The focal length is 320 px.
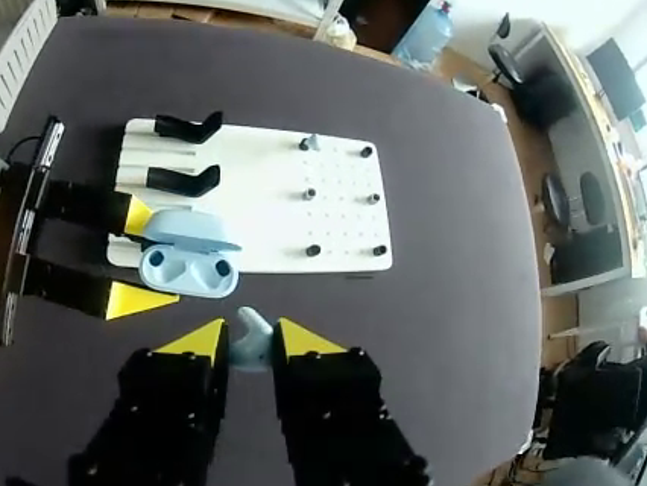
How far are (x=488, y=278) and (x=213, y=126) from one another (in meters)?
0.42

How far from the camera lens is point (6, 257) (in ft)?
0.34

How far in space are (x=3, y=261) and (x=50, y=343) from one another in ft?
0.52

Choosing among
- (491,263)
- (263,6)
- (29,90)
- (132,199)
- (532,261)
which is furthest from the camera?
(263,6)

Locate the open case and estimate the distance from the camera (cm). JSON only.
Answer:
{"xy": [187, 268], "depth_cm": 14.7}

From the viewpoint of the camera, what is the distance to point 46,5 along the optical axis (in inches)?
8.34

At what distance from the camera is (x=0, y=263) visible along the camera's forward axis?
103 millimetres

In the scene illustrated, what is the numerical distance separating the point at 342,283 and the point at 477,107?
46.9 cm

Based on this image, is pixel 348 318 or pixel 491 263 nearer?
pixel 348 318

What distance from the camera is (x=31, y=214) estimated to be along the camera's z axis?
0.12 metres

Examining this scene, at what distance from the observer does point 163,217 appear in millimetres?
132

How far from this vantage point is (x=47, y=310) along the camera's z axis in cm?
21.3

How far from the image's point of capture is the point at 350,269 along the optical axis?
0.34 meters

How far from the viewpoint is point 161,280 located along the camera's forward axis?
14.2cm

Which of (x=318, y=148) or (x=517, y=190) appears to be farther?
(x=517, y=190)

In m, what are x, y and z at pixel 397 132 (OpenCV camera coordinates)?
(0.108, -0.151, 0.428)

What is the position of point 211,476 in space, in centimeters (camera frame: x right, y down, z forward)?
(-9.4, 23.6, 24.3)

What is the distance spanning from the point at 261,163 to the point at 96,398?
29.5cm
